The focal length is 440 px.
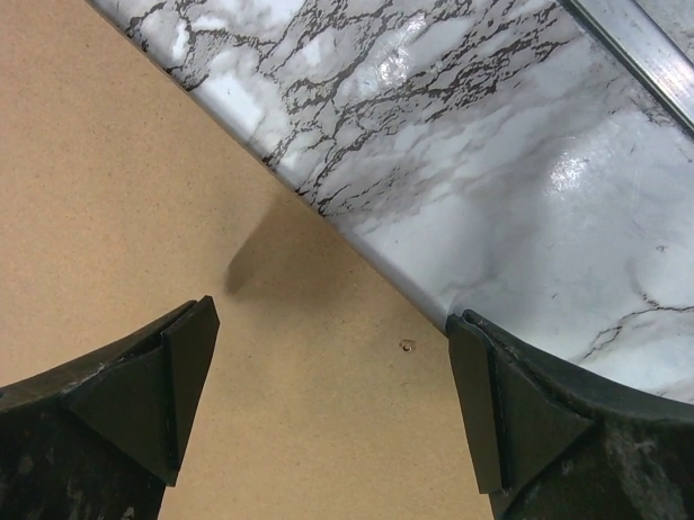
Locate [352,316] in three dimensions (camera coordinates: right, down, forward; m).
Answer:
(0.002, 0.020, 0.158)

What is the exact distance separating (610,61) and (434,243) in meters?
0.068

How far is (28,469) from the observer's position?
0.066 meters

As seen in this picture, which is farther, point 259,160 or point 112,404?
point 259,160

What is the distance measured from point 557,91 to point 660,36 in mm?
26

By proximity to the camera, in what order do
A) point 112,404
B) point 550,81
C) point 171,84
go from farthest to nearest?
point 171,84
point 550,81
point 112,404

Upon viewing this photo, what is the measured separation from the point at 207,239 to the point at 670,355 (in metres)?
0.159

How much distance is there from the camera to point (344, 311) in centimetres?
15.8

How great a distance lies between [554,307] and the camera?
143mm

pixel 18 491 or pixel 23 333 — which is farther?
pixel 23 333

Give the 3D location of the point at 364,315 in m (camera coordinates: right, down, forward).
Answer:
(0.006, 0.020, 0.157)

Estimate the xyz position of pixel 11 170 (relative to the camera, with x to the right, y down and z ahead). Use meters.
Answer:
(-0.126, -0.034, 0.164)

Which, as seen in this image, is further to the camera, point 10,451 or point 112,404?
point 112,404

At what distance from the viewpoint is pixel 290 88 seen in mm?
133

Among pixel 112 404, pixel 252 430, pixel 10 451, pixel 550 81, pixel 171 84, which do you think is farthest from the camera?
pixel 252 430

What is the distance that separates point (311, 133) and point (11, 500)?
0.111 metres

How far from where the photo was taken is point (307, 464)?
188 millimetres

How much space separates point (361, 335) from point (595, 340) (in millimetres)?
78

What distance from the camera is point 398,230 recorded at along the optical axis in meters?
0.143

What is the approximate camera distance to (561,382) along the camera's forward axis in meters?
0.084

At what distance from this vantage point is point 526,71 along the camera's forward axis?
0.389ft

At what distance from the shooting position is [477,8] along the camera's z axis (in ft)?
0.379

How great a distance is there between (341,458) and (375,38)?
6.20 inches
